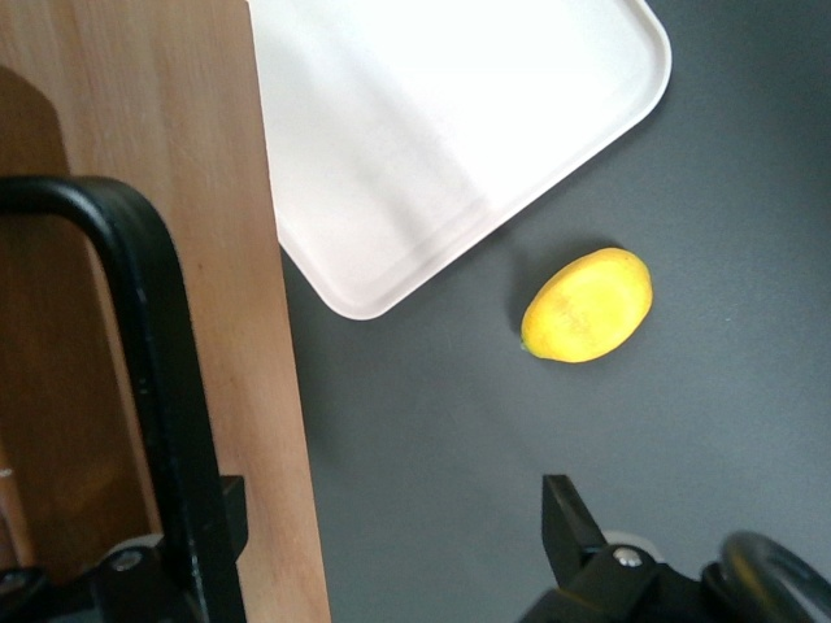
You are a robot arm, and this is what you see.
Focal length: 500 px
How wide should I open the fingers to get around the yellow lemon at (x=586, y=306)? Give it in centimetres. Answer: 5.5 centimetres
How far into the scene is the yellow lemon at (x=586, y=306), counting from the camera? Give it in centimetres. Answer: 28.6 centimetres
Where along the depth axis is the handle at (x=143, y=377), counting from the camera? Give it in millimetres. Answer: 83 millimetres
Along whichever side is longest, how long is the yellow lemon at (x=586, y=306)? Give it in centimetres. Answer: 8.1 centimetres
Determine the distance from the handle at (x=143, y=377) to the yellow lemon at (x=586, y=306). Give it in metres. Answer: 0.247 metres
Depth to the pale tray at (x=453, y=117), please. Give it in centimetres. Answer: 31.4 centimetres
